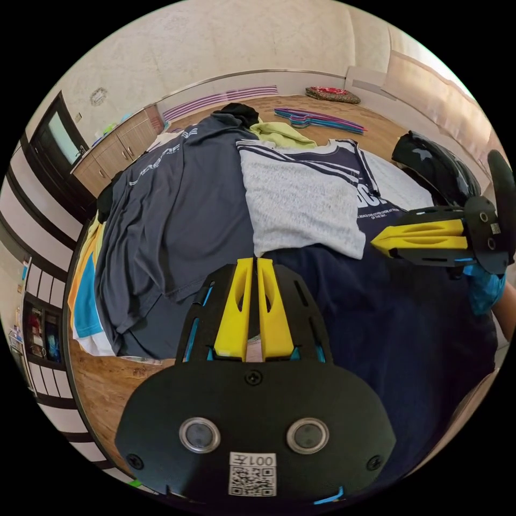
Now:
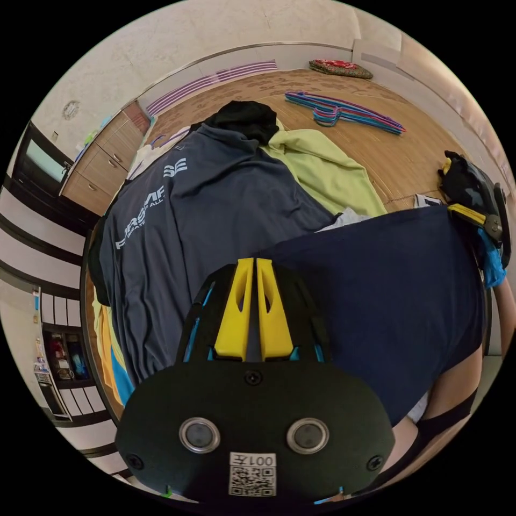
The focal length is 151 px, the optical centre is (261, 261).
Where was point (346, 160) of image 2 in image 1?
[300, 137]
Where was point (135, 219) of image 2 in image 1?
[151, 165]
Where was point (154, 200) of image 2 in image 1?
[170, 151]
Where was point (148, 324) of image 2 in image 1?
[137, 215]
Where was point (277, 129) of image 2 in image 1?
[258, 122]
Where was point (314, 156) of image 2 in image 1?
[277, 134]
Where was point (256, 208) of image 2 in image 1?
[233, 146]
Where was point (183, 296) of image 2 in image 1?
[175, 180]
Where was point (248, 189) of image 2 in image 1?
[230, 139]
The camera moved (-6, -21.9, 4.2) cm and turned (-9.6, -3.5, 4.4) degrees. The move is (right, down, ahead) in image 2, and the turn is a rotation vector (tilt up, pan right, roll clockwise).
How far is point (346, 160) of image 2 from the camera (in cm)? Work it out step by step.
Same point in image 1: (300, 137)
Lens distortion: too large to triangulate
Estimated depth: about 22.4 cm
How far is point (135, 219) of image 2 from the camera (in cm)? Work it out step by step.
Same point in image 1: (151, 165)
Lens distortion: too large to triangulate
Estimated depth: about 24.7 cm
